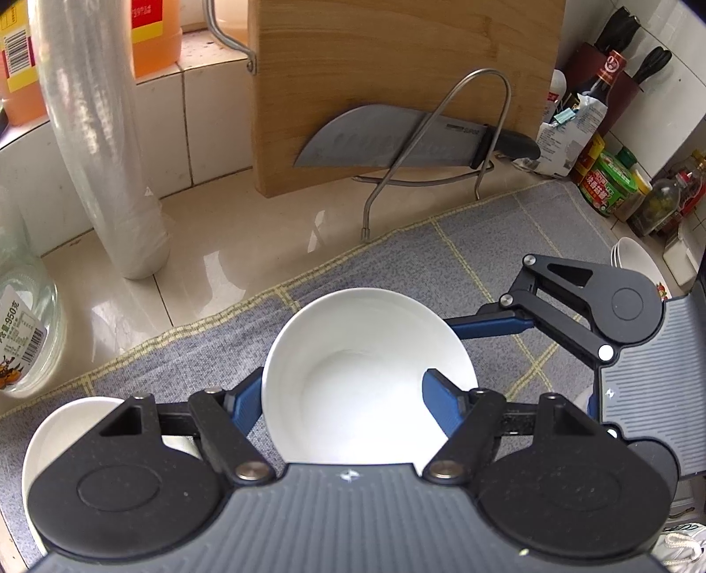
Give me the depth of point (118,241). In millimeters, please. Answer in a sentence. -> From where the picture was taken, point (118,241) is about 163 millimeters away.
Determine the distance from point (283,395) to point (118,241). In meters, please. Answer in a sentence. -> Taking depth into account, point (283,395) and point (118,241) are 0.137 meters apart.
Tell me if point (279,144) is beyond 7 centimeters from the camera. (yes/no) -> yes
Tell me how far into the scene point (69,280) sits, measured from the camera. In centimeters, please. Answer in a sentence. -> The distance between the lens and point (69,280) is 17.7 centimeters.
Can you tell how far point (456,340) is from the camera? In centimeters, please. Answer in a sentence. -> Relative to the camera, point (456,340) sits at a depth of 17.0 centimeters.
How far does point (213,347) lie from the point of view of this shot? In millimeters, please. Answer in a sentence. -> The depth of point (213,347) is 182 millimeters.
